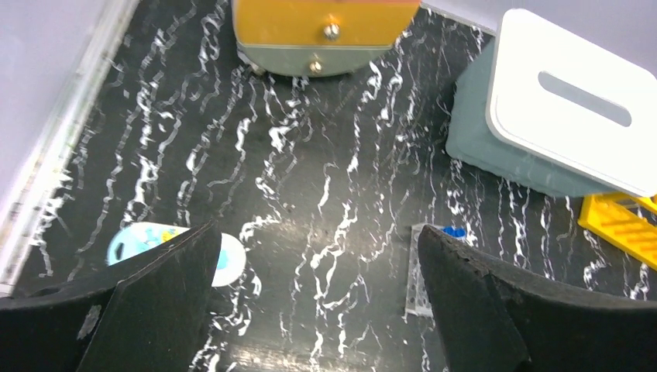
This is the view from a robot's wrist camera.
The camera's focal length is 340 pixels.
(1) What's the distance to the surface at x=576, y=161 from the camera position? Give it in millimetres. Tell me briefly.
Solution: Roughly 451 millimetres.
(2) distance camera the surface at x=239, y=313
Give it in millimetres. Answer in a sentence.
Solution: The surface at x=239, y=313 sits about 443 millimetres away.
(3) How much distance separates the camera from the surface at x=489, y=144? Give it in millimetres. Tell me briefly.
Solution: 485 millimetres from the camera.
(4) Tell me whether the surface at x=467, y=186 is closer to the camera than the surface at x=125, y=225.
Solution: Nope.
